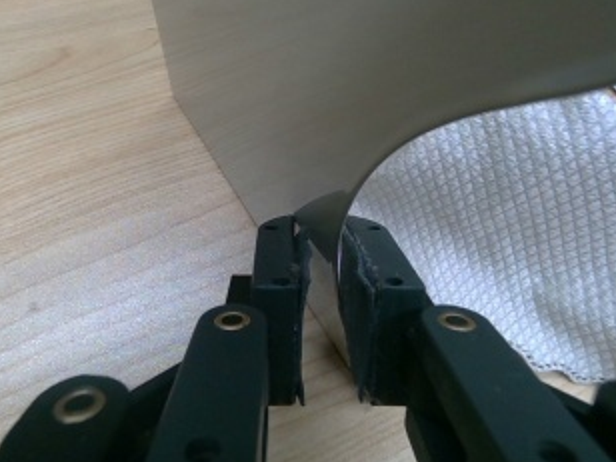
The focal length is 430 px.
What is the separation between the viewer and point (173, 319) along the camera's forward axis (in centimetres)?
12.9

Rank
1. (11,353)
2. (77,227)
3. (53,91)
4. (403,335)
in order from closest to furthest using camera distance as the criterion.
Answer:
(403,335) < (11,353) < (77,227) < (53,91)

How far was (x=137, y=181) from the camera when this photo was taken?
15.1 cm

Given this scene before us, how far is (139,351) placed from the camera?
123 mm

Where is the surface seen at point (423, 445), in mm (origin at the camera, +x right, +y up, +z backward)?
(17, -33, -68)

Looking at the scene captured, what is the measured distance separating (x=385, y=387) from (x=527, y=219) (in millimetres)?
101

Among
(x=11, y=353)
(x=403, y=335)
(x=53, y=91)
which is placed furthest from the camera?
(x=53, y=91)

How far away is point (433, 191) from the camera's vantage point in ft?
0.522

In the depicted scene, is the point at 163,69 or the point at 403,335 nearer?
the point at 403,335

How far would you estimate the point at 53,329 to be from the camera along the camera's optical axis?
123 millimetres

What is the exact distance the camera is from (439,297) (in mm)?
136

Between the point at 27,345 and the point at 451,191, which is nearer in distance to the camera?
the point at 27,345

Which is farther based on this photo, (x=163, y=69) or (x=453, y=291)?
(x=163, y=69)

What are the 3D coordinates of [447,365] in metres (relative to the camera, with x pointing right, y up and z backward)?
(0.019, -0.019, -0.062)

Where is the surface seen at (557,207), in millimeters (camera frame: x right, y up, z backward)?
(86, 8, -156)

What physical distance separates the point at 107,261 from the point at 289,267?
7.9cm

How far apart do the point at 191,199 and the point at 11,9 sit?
0.455ft

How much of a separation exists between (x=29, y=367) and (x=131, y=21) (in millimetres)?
154

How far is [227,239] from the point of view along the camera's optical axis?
0.472 feet

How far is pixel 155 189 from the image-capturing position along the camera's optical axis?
150mm

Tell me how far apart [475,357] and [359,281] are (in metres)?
0.028

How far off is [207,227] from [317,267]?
0.162 feet

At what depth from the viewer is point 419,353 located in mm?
71
